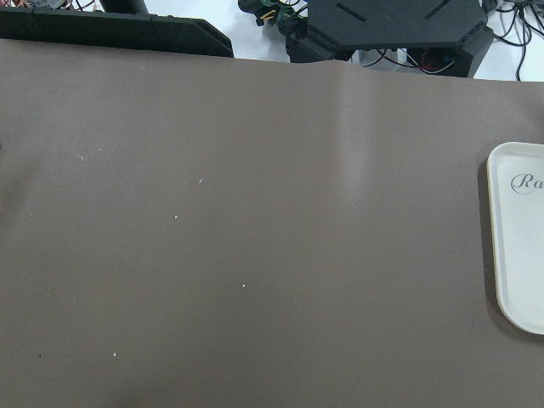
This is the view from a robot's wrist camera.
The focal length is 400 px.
Input: Please identify which of the point at <106, 240> and the point at <19, 121> is nearest the camera. Use a full sentence.
Output: Depth-wise, of the point at <106, 240> and the point at <19, 121>, the nearer is the point at <106, 240>.
Input: Give the depth of the point at <413, 20> relative to the camera. Measure in centimetres. Use a full sentence.
Output: The range from the camera to the point at <413, 20> is 56 centimetres.
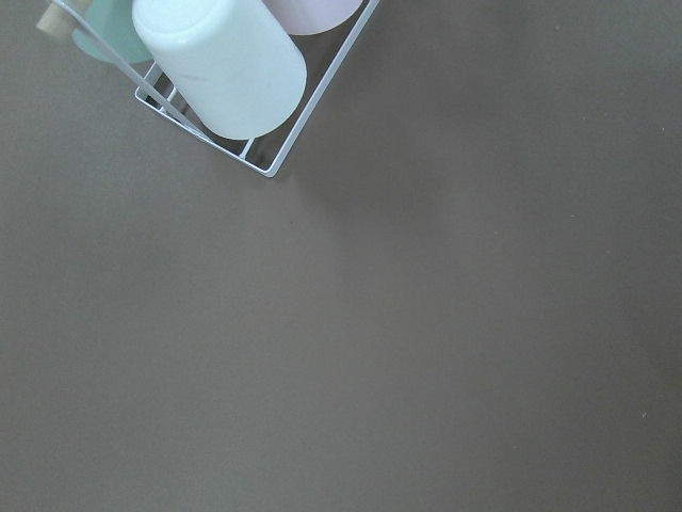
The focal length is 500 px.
Input: Give the depth of the point at <95, 38> relative to the camera. Measure in centimetres. Use a full sentence.
Output: The range from the camera to the point at <95, 38> is 25 centimetres.
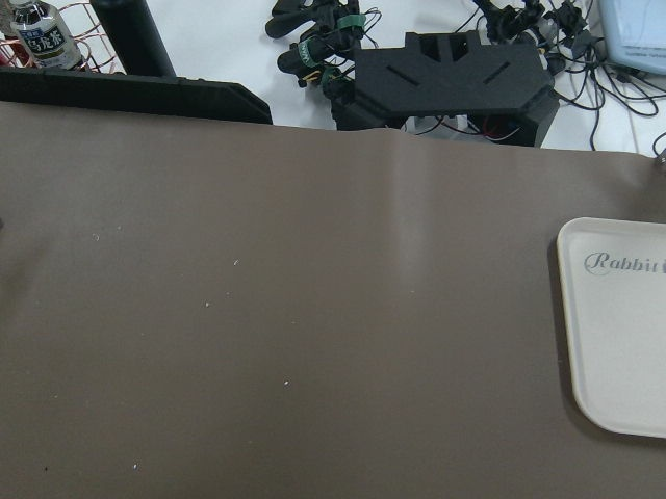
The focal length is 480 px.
Input: Give the depth of the point at <148, 214> relative to the camera. Measure in centimetres. Use a full sentence.
Output: The range from the camera to the point at <148, 214> is 56 centimetres.
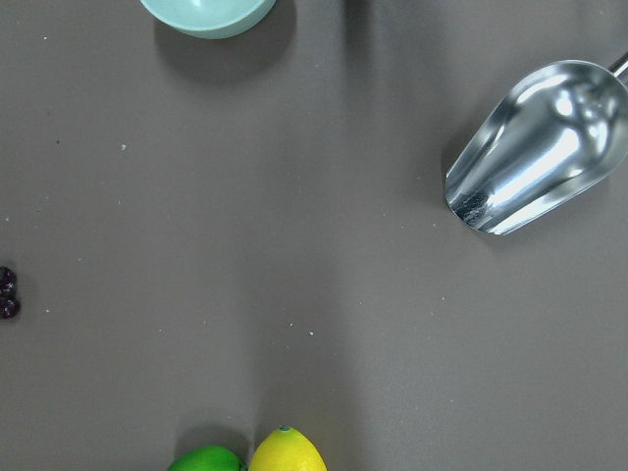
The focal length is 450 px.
Input: Give the depth of the point at <149, 457> relative to the camera. Measure in centimetres. Use a full sentence.
Output: The range from the camera to the point at <149, 457> is 42 centimetres.
